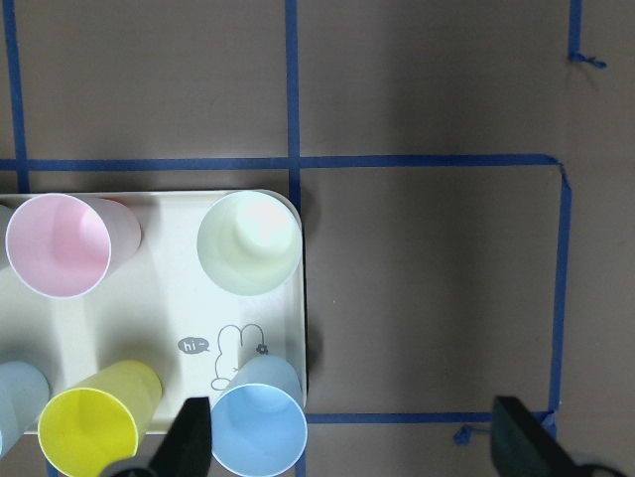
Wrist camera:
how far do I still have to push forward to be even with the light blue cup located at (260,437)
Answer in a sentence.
Projected onto the approach axis, the distance from the fingertips to the light blue cup located at (260,437) comes to 8.4 inches.

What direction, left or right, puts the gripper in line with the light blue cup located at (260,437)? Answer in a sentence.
To bring the tool in line with the light blue cup located at (260,437), nudge it left.

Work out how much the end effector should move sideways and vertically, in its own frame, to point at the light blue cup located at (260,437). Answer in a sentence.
Aligning the claw with the light blue cup located at (260,437) in the end effector's frame takes 2.5 inches to the left and 5.3 inches down.

